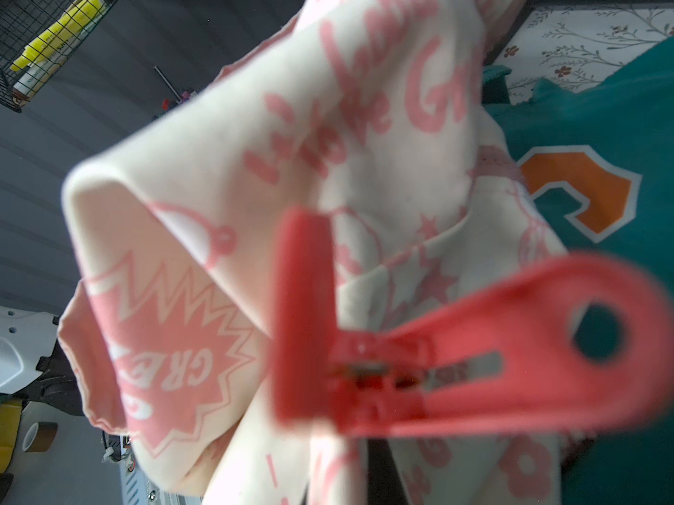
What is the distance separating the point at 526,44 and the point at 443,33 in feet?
1.237

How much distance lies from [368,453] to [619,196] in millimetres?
138

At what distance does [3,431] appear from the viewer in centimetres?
64.2

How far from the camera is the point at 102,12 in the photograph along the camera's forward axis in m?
0.389

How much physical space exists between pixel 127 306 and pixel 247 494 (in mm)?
69

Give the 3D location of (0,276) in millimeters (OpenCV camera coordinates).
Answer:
(-573, 39, 586)

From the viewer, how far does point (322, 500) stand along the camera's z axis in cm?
6.2

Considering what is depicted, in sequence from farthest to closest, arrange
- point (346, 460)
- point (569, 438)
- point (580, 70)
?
1. point (580, 70)
2. point (569, 438)
3. point (346, 460)

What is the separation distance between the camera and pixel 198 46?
1.879 ft

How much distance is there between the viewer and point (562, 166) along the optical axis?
0.147 m

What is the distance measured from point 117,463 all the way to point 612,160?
0.593m

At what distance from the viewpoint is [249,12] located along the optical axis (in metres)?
0.586

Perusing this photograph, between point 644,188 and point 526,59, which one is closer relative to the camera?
point 644,188

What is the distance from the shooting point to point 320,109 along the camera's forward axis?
0.073 metres

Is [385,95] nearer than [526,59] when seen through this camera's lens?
Yes

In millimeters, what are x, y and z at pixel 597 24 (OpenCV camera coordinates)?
(272, -221, 307)

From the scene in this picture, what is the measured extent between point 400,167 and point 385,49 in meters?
0.027

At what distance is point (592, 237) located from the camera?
122 mm

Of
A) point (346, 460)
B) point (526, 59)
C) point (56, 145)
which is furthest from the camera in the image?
point (56, 145)

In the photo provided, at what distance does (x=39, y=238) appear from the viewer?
589 millimetres

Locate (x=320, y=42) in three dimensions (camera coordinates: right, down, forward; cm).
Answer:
(-0.3, -4.4, 7.0)

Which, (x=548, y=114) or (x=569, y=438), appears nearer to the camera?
(x=569, y=438)

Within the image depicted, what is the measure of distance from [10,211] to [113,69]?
27.3cm
